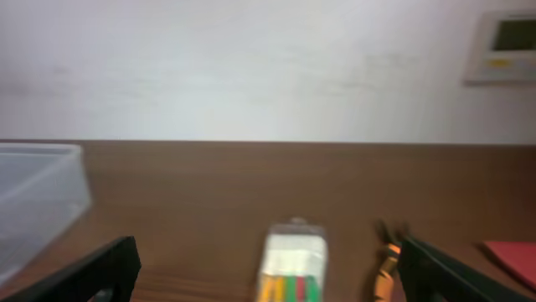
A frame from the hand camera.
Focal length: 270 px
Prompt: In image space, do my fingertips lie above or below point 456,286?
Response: Above

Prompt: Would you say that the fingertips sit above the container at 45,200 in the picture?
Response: No

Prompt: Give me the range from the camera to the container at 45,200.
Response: Approx. 0.339 m

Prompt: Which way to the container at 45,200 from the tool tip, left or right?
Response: Left

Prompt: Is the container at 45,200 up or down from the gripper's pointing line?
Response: Down

